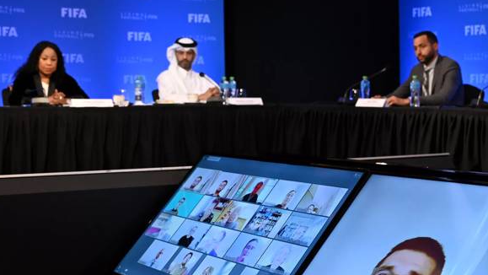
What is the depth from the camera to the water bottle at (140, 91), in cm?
617.2
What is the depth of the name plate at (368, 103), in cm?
546.9
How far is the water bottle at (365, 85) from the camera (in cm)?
588.3
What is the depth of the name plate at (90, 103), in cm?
535.5
